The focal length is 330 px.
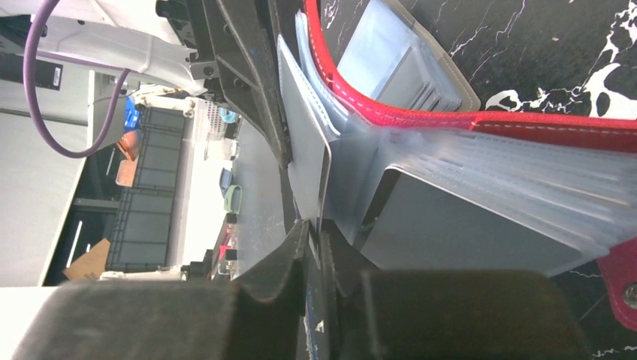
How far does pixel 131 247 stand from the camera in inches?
84.80

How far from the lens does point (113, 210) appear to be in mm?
2592

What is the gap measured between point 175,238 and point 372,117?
96.09 inches

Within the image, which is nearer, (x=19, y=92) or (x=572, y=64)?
(x=572, y=64)

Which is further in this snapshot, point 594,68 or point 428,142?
point 594,68

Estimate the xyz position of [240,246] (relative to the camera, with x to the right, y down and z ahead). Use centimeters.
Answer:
(-19.7, 15.9, 81.9)

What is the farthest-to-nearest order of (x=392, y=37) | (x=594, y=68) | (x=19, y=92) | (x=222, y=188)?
(x=19, y=92) → (x=222, y=188) → (x=392, y=37) → (x=594, y=68)

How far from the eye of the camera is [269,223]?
59.2 cm

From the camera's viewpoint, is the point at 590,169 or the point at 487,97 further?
the point at 487,97

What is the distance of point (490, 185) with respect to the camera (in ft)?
0.32

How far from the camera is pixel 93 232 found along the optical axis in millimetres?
2457

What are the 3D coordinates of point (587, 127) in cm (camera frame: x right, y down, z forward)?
(7.0, -1.5, 8.4)

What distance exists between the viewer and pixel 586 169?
8.7cm

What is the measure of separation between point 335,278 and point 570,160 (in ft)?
0.24

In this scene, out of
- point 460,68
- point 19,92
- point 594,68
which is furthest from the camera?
point 19,92

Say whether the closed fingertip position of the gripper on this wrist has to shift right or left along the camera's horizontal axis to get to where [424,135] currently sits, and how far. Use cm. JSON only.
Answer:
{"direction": "right", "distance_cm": 3.6}

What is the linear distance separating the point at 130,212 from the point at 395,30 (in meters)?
2.47

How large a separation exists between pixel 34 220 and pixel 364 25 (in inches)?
116.70

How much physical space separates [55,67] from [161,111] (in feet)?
6.71

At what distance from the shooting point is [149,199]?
2.38 meters

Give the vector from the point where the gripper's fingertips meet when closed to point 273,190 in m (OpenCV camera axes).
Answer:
(-0.080, -0.005, 0.440)

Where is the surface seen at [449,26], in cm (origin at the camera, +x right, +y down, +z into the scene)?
(9.1, -11.0, 22.6)

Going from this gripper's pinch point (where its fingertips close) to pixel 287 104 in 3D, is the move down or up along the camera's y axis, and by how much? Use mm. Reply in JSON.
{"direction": "up", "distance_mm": 52}

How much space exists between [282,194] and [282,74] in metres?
0.41

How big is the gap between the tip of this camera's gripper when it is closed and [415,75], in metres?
0.14

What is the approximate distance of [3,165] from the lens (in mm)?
2443

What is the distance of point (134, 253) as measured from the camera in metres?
2.14
